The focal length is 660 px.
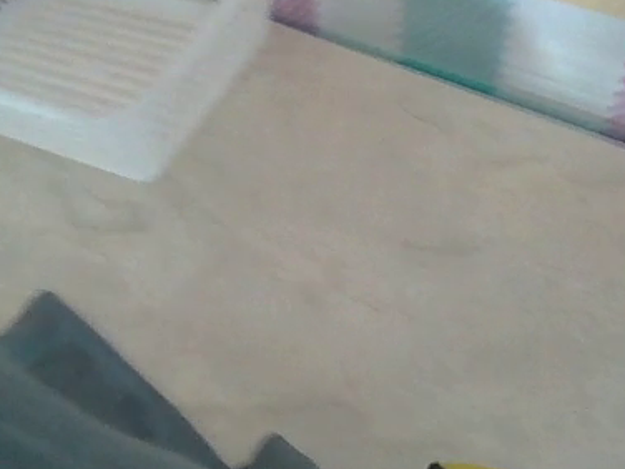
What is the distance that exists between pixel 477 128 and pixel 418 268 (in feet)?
0.44

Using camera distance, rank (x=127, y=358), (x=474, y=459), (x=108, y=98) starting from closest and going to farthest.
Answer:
(x=474, y=459) < (x=127, y=358) < (x=108, y=98)

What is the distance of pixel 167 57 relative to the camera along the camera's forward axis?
0.57 m

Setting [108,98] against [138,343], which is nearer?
[138,343]

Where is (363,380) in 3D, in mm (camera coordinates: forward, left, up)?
(382, -29, -85)

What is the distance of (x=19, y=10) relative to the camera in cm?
64.2

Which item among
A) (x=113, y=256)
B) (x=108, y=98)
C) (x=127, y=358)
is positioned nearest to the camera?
(x=127, y=358)

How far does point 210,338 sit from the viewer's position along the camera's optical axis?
40.7cm

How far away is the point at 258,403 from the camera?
379mm

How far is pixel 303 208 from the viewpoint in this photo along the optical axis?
0.46m

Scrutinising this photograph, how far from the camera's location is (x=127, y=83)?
55.6 cm

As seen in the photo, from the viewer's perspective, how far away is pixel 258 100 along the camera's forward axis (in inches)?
21.08

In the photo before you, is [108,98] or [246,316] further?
[108,98]

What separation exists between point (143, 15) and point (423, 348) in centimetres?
41.7

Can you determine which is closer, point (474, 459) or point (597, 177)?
point (474, 459)

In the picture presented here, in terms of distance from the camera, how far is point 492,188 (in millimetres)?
460

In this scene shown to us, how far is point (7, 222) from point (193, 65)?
19.3 cm

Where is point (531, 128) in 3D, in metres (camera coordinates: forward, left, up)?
(0.491, -0.159, 0.077)

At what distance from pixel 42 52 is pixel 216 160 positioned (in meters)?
0.23

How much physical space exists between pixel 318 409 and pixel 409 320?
80 mm

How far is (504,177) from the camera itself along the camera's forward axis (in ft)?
1.53

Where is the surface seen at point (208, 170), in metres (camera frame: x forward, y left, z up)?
(0.494, 0.079, 0.048)

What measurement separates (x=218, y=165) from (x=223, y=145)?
2.1cm
